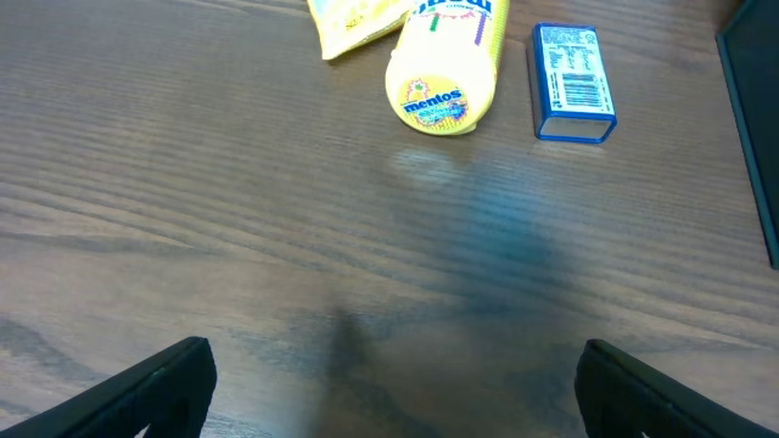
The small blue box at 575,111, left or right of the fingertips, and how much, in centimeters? right 9.8 centimetres
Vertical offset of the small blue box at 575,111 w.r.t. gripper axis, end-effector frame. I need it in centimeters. up 3.2 centimetres
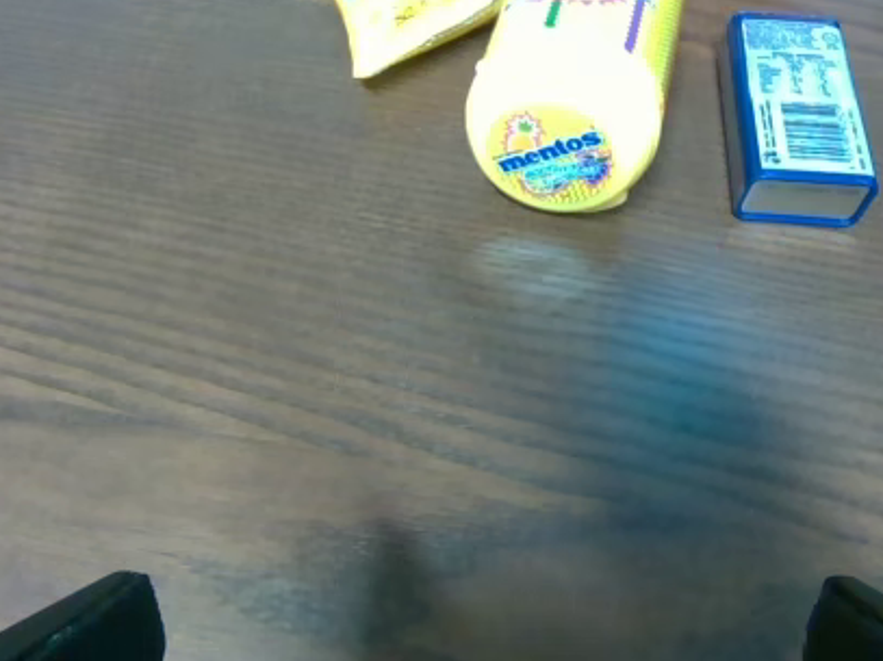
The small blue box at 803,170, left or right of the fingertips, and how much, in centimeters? right 9.8 centimetres
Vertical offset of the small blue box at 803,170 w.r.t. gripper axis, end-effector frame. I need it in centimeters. up 3.2 centimetres
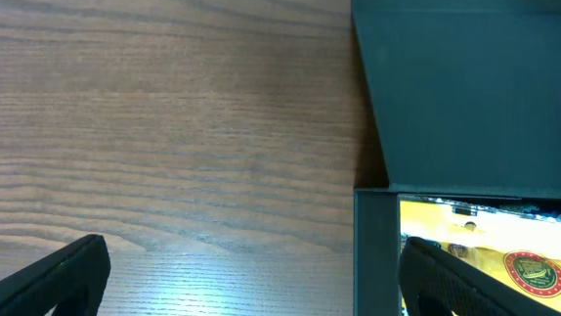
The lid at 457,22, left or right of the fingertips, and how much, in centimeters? right 18.4 centimetres
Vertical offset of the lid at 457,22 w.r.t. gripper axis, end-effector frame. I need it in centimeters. up 4.3 centimetres
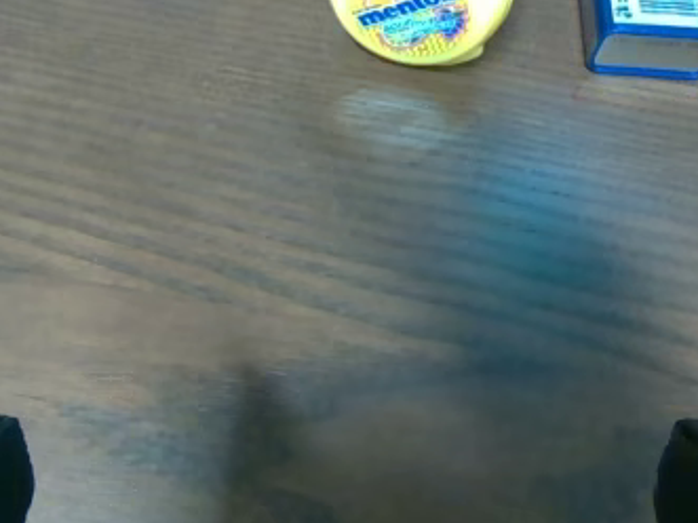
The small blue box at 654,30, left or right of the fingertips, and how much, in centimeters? right 9.8 centimetres
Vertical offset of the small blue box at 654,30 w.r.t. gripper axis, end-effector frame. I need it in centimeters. up 3.0 centimetres
